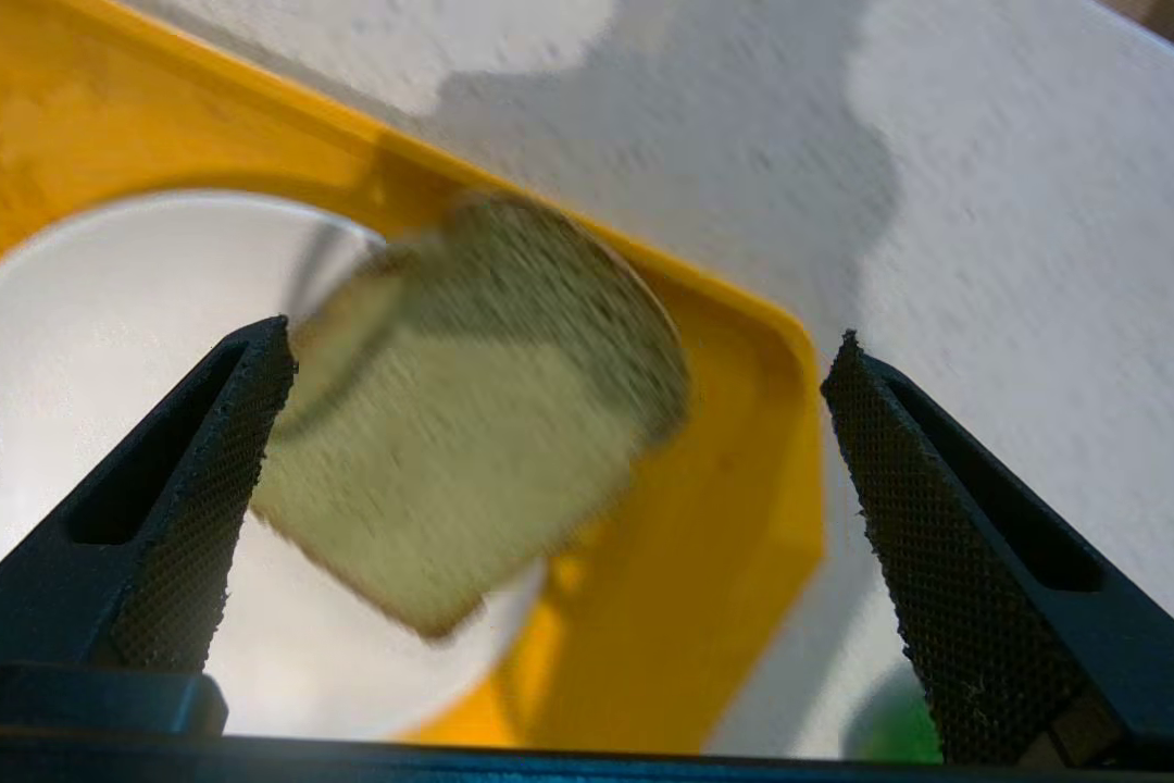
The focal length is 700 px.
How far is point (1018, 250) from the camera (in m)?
0.23
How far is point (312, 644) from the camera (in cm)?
24.7
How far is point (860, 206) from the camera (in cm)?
21.6
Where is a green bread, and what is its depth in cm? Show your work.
Pixel: (492, 384)
Edge pixels: (306, 552), (618, 261)
Size in pixels = √((618 − 306)² + (552 − 261)²) = 427 px
True size ≈ 13.3 cm
Distance = focal length × true size / size in pixels = 700 × 13.3 / 427 = 21.8 cm
